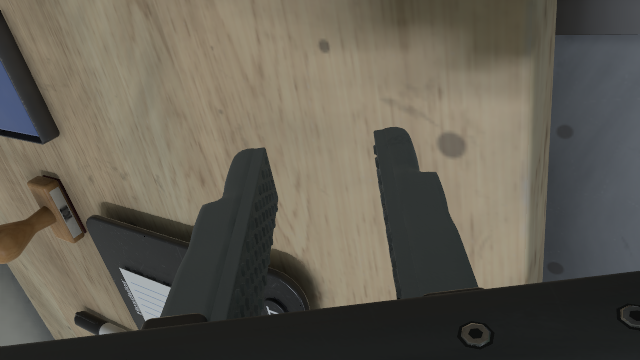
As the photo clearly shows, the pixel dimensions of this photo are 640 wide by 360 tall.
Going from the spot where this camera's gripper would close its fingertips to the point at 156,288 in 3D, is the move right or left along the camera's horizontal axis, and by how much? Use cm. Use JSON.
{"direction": "left", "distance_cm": 13.0}

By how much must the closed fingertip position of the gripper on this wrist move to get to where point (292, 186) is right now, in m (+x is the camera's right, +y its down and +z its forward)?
(-0.016, 0.008, 0.120)

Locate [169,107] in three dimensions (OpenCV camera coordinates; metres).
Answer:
(-0.089, -0.043, 0.307)

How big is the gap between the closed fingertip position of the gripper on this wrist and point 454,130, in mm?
73

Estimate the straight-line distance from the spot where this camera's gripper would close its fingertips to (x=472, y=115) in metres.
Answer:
0.073

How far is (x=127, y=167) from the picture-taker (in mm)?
372

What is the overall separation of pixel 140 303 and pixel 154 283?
5.1cm

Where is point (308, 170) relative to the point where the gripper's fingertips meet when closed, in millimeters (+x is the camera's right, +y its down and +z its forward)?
(-7, 0, 106)

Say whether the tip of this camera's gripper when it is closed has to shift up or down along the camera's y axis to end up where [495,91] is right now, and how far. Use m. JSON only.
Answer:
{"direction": "up", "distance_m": 0.028}

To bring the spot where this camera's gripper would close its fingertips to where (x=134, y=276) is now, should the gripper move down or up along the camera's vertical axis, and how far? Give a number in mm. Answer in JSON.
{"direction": "down", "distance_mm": 82}

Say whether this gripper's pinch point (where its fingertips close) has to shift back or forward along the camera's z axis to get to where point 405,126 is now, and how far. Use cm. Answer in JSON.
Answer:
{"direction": "forward", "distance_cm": 5.8}

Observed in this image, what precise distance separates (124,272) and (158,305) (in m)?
0.039

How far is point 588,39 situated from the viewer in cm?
30.7

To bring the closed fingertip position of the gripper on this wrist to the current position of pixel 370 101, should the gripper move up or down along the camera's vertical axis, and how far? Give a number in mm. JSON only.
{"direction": "up", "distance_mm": 30}

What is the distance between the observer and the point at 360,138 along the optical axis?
240 millimetres

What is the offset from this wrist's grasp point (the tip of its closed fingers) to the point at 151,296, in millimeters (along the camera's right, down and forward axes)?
(-138, 99, 255)

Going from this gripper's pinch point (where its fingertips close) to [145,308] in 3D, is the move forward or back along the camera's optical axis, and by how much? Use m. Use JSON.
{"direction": "forward", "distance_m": 0.275}

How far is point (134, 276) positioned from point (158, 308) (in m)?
0.033

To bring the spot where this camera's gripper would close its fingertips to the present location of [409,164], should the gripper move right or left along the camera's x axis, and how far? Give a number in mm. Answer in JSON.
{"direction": "right", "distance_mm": 22}

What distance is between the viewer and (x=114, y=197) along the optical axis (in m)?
0.408
